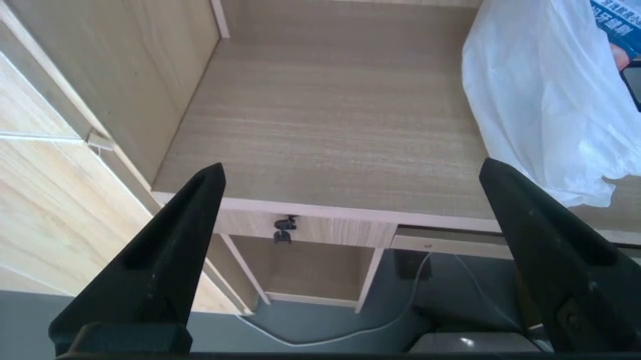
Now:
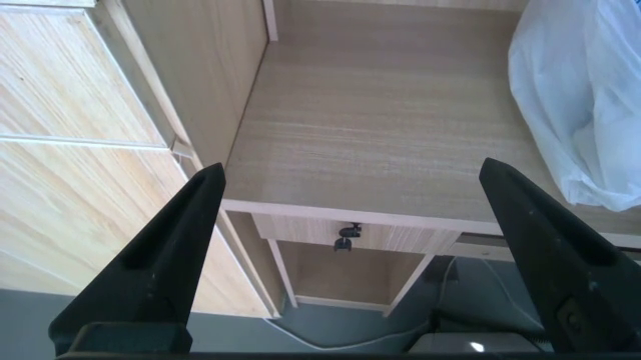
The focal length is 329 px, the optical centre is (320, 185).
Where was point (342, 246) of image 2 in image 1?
[280, 239]
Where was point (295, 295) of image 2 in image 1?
[265, 292]
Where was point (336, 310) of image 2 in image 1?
[308, 307]
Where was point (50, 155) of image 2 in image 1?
out of view
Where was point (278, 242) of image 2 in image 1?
[231, 237]
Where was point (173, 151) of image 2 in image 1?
[89, 143]
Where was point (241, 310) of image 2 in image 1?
[210, 307]
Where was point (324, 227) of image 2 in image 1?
[264, 220]
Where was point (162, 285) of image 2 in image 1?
on the gripper
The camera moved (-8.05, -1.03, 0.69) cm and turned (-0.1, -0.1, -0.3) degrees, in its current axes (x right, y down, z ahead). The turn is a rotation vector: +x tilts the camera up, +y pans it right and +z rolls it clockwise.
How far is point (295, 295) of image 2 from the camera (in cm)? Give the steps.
In image 1: (265, 292)
Lens distortion: small
With the camera's turn undone = (265, 292) rotated by (0.1, 0.1, 0.3) degrees = (265, 291)
Parallax in x = 265 − 295 = -30 px
Pixels from centre = 265 − 320 = -55 px
Depth = (focal length × move right − pixels from centre × move ahead) / parallax = (329 × (-8.05) − (-55) × 0.69) / (-30) = (-2648.45 − (-37.95)) / (-30) = -2610.5 / (-30) = 87.0 cm
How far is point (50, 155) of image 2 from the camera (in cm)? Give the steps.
In image 1: out of view, so can't triangulate
Depth by eye ≈ 30.7 cm
